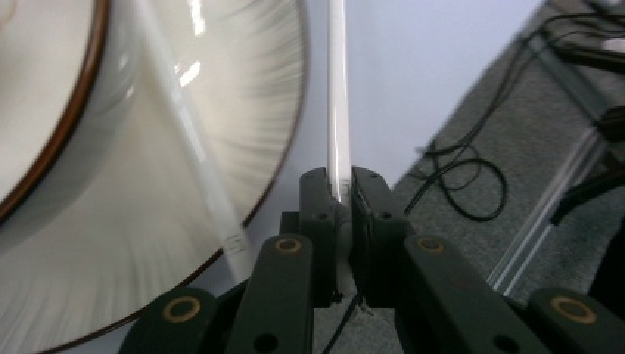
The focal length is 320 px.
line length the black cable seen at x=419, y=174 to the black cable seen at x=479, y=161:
19.8 cm
